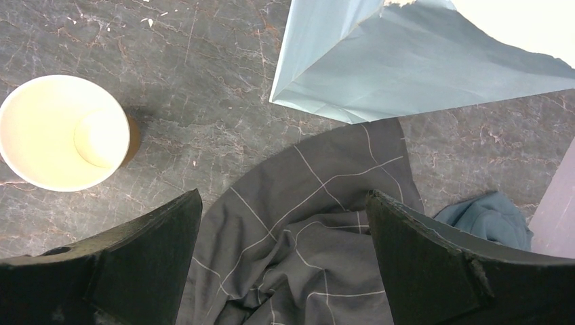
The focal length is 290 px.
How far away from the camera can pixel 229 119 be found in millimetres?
337

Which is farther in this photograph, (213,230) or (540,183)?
(540,183)

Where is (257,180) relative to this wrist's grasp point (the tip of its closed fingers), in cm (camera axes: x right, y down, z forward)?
(-3.2, 0.3, 19.0)

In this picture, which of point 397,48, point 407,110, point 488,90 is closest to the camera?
point 397,48

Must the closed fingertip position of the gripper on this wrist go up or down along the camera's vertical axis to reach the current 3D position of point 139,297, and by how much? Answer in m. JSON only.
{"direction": "down", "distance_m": 0.024}

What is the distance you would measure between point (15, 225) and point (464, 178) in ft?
1.776

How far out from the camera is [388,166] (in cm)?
37.5

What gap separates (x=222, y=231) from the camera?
33.0cm

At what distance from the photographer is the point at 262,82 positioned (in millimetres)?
343

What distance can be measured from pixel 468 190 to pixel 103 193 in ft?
1.539

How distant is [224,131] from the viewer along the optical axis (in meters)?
0.336

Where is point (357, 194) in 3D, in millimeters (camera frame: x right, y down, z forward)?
(86, 38, 356)

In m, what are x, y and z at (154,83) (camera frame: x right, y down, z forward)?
(-0.143, -0.087, 0.317)

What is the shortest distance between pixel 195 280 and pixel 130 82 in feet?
0.751

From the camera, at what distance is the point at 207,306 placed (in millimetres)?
320

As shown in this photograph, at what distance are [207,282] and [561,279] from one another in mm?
326

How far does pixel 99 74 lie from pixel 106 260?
302 millimetres

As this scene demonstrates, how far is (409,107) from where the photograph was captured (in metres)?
0.240

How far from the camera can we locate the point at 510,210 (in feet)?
1.373

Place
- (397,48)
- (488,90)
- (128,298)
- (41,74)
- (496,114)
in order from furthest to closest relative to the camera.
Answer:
(496,114) → (41,74) → (488,90) → (397,48) → (128,298)

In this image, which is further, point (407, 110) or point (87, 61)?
point (87, 61)

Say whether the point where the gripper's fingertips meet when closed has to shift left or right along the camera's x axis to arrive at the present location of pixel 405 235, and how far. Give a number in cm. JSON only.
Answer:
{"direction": "right", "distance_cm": 4.3}

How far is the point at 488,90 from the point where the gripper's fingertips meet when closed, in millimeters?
138

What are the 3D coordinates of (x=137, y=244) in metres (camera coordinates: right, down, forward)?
(-0.044, 0.024, 0.086)

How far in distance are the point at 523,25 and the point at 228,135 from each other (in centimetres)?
28.0

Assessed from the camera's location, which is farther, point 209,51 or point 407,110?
point 209,51

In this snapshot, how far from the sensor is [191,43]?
32.4 cm
